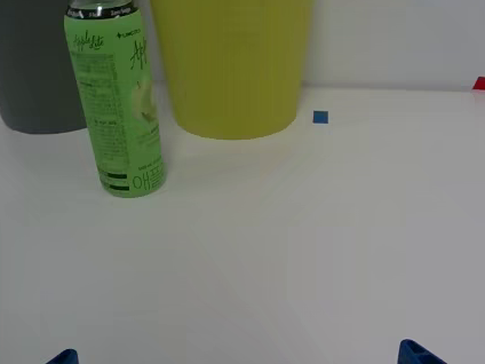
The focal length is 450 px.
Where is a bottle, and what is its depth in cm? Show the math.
Pixel: (106, 41)
Opposite edges: (76, 76), (148, 62)
Size in the image = sqrt((148 - 76)^2 + (76 - 62)^2) = 73 px
Real size ≈ 6.0 cm
Distance from the camera = focal length * real size / size in the image = 450 * 6.0 / 73 = 37.0 cm
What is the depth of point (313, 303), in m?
0.316
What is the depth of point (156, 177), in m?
0.431
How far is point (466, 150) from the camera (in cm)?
49.5
